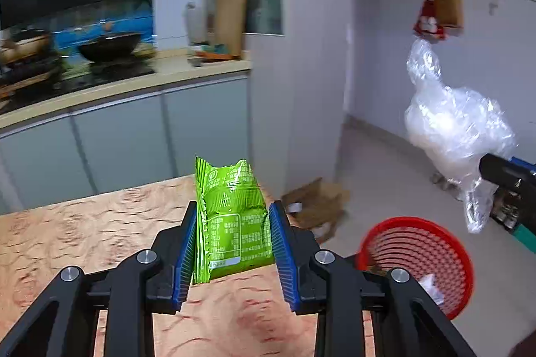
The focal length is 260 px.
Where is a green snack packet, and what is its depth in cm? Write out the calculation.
Location: (231, 218)
Endpoints: (197, 220), (268, 222)
Span in the image = √((268 - 197)² + (222 - 220)²) = 71 px
Physical span ≈ 3.0 cm
Distance = focal length · physical span / span in the image = 260 · 3.0 / 71 = 11.0 cm
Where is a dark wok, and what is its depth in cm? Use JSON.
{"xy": [109, 44], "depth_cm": 88.3}
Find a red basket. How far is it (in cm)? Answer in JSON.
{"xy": [425, 253], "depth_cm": 33.0}
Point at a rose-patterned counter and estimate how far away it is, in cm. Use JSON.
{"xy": [38, 253], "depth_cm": 29.7}
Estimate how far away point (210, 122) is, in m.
1.08
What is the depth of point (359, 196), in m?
1.39
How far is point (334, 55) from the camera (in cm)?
89.2
